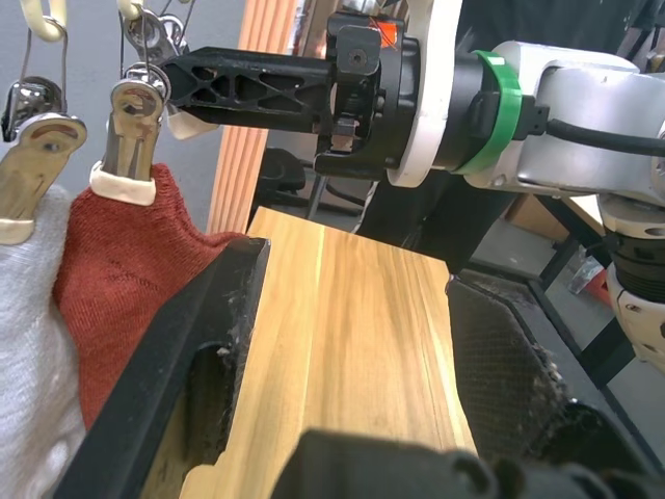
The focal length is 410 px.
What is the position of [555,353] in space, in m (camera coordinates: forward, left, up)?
(0.068, -0.037, -0.018)

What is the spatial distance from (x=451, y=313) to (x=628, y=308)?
0.696 ft

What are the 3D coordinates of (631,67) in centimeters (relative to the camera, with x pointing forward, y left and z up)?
(15.6, -11.5, 6.9)

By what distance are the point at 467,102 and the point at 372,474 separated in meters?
0.136

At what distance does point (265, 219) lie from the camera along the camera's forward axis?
1.921 ft

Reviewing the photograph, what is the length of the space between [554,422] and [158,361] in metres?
0.060

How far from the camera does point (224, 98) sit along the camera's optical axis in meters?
0.136

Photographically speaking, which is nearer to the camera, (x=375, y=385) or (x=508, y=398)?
(x=508, y=398)

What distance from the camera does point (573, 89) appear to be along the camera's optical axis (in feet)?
0.503

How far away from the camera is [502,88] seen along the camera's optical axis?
145mm

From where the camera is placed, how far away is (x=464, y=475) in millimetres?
48

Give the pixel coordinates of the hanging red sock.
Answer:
(115,260)

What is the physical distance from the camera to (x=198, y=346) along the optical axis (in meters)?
0.062

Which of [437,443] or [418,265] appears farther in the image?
[418,265]

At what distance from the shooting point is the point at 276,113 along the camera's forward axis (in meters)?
0.143

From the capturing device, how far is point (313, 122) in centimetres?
14.5

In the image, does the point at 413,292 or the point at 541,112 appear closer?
the point at 541,112
